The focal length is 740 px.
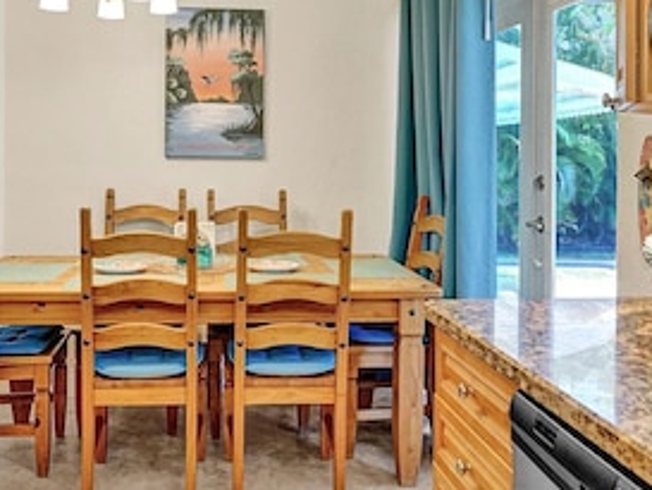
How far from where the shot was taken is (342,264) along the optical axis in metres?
2.54

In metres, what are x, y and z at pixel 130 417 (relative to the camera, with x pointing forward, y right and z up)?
(3.49, -0.92, -0.79)

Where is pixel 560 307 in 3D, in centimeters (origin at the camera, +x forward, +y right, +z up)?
(178, 53, -13)

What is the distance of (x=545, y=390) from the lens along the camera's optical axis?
1.24m

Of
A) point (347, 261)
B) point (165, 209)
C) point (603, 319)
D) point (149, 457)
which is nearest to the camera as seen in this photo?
point (603, 319)

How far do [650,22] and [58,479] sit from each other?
249 cm

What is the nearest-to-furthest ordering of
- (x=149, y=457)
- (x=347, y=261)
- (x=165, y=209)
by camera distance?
(x=347, y=261), (x=149, y=457), (x=165, y=209)

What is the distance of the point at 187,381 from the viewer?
258 centimetres

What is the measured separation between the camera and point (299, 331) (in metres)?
2.59

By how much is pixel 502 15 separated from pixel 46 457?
2.65 metres

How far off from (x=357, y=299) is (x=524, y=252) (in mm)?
869

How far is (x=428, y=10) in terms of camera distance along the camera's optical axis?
338 centimetres

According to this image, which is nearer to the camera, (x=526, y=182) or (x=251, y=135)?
(x=526, y=182)

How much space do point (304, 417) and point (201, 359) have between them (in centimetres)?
62

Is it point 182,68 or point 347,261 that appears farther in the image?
point 182,68

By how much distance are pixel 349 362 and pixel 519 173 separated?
113 centimetres

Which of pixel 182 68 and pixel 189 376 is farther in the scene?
pixel 182 68

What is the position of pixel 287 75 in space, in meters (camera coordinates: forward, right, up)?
(3.85, -0.21, 0.91)

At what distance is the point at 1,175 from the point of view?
363 centimetres

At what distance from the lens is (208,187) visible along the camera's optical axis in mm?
3851

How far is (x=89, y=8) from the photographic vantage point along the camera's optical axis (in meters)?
3.62

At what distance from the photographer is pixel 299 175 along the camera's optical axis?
12.9 feet

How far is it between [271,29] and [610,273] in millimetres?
2071
